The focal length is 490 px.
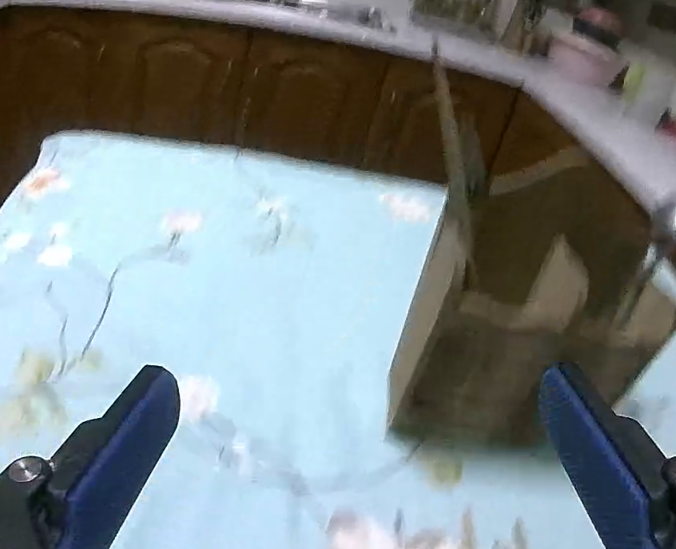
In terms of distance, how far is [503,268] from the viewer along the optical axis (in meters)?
0.291

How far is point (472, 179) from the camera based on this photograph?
0.860 ft

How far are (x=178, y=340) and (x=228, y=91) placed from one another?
1.008 meters

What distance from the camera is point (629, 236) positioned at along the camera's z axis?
0.274m

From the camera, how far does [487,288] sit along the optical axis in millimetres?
299

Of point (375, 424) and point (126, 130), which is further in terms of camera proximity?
point (126, 130)

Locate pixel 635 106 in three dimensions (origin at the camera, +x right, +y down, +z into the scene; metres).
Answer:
(0.779, -0.426, 1.067)

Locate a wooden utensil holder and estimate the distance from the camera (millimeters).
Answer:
(507, 333), 244 millimeters

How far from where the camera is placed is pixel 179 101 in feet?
3.902

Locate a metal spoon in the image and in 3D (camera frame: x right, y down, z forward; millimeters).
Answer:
(667, 229), at (209, -25, 262)

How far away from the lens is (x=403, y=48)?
111.7cm

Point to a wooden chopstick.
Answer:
(451, 141)

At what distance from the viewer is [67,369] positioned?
28.2 centimetres

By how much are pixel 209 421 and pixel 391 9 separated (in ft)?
5.277

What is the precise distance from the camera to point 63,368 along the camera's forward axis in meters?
0.281

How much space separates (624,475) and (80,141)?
0.587 metres

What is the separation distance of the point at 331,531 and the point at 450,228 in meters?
0.178

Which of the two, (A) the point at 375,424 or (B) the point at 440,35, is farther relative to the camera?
(B) the point at 440,35

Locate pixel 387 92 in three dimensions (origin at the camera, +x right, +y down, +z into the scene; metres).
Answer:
(0.126, -0.462, 1.193)

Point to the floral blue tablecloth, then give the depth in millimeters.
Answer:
(220, 285), 379 millimeters

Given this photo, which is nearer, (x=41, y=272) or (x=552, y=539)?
(x=552, y=539)
